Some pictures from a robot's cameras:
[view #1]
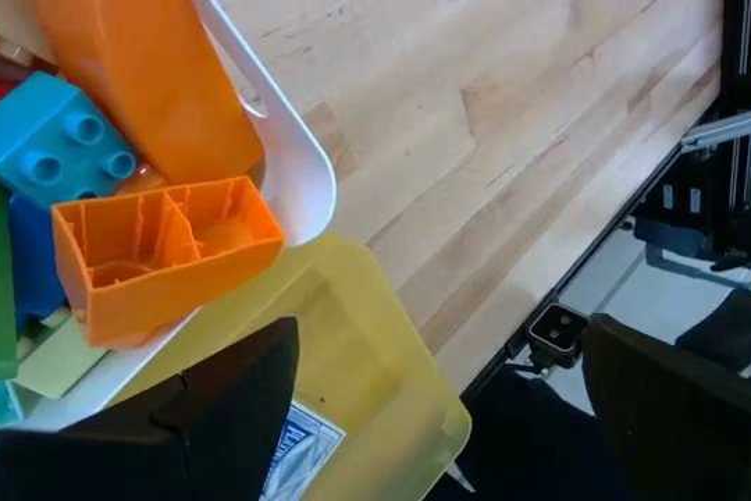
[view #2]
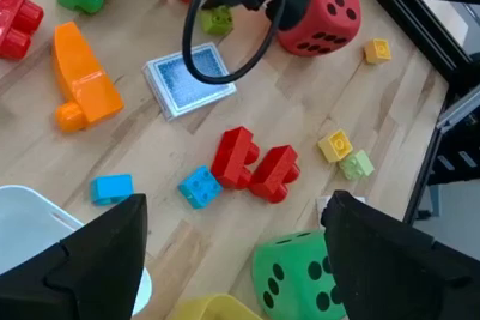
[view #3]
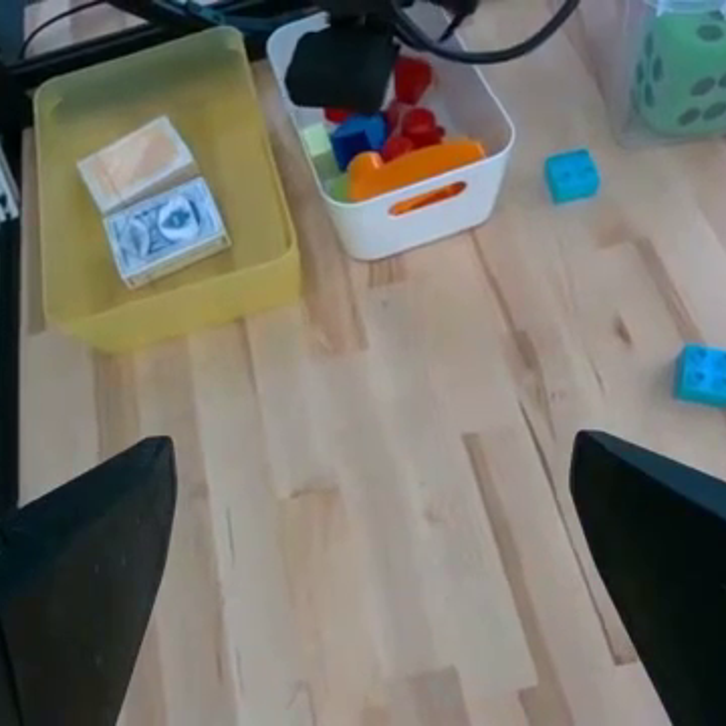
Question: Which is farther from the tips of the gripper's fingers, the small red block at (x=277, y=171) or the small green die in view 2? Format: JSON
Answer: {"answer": "small green die"}

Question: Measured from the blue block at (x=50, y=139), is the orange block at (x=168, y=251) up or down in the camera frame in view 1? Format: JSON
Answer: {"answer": "down"}

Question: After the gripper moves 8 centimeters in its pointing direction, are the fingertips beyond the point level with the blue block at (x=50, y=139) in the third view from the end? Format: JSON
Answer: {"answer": true}

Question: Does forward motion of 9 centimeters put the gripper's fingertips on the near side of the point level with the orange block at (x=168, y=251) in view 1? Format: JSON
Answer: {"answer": false}

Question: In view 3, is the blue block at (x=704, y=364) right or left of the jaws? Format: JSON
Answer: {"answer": "right"}

